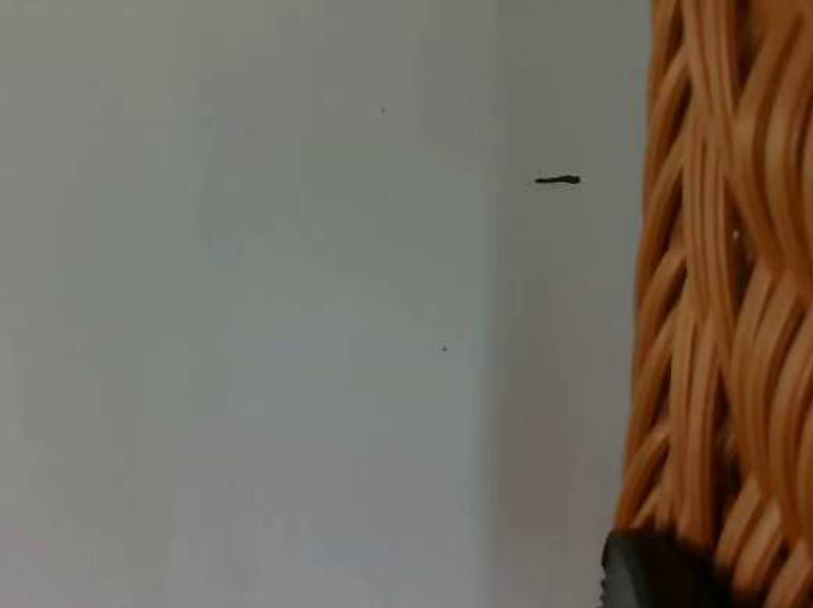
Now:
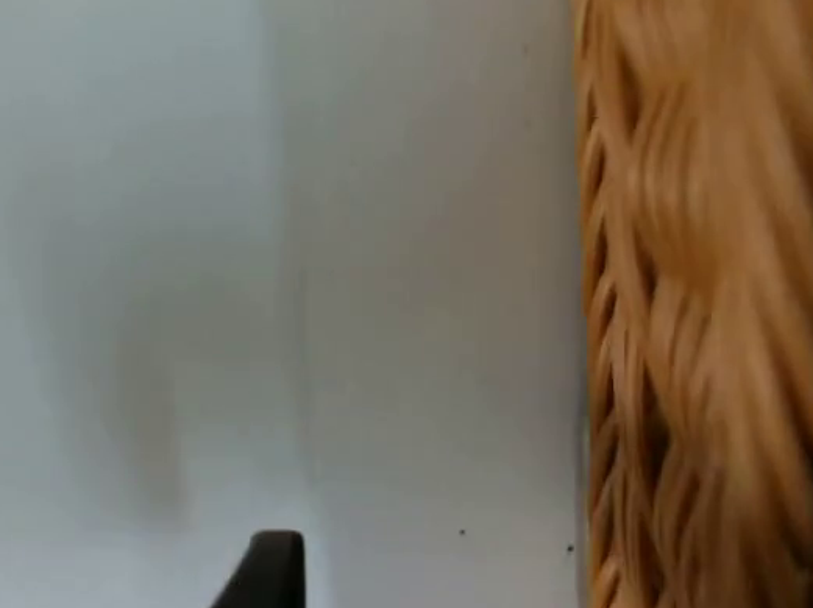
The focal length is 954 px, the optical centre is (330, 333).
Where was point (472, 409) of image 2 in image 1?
out of view
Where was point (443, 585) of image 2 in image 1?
out of view
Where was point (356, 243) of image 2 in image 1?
out of view
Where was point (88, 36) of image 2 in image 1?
out of view
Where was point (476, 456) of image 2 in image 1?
out of view
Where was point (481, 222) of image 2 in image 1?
out of view
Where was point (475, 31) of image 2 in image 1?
out of view
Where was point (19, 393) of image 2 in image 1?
out of view
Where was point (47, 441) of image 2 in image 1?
out of view
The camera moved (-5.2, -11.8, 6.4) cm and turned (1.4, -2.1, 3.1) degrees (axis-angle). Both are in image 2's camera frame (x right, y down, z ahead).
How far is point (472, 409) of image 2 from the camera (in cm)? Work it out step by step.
Match in image 1: out of view, so can't triangulate
Estimated depth: about 15.7 cm
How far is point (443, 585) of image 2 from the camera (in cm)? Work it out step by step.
Match in image 1: out of view, so can't triangulate
Estimated depth: about 16.2 cm
